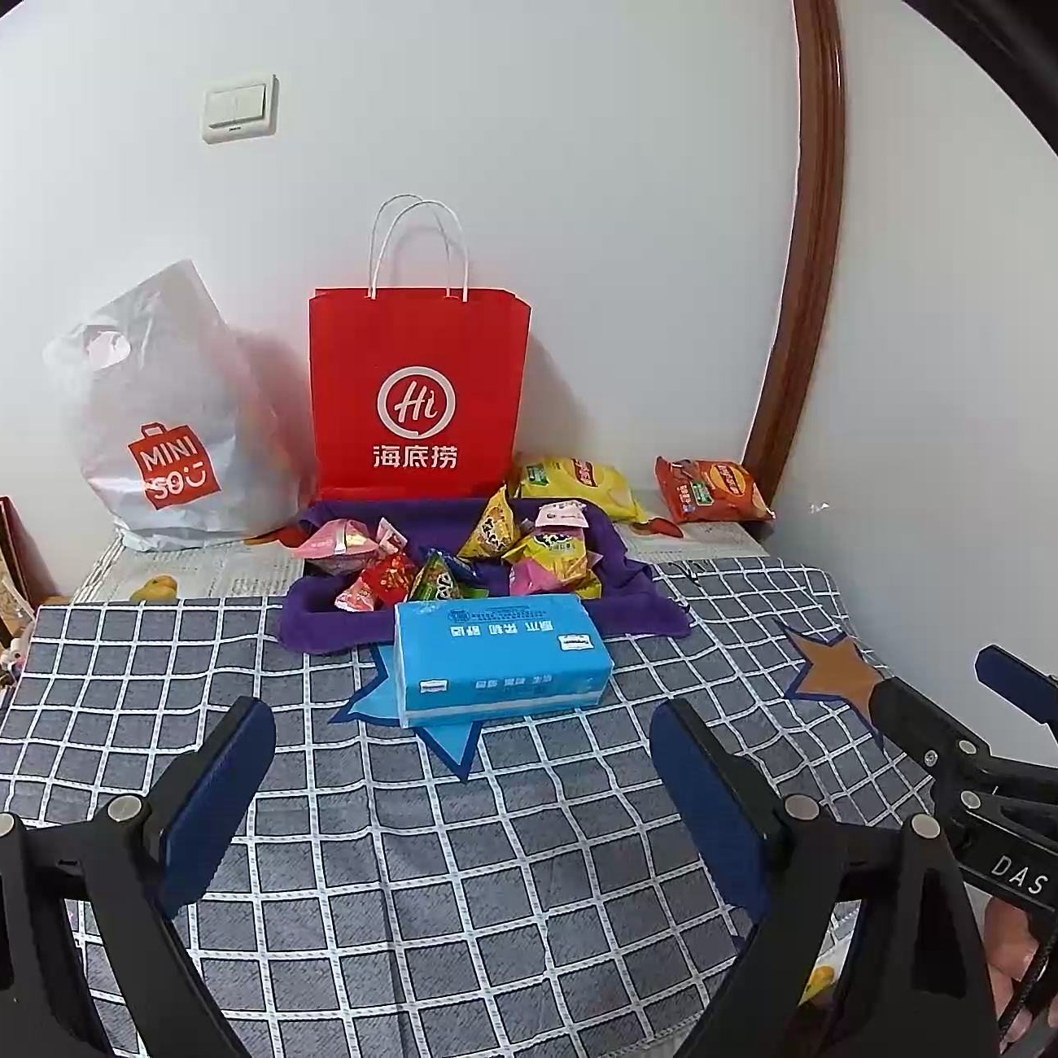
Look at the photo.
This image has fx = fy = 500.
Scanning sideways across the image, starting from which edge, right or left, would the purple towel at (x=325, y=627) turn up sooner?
Left.
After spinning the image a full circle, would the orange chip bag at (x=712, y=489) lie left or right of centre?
Right.
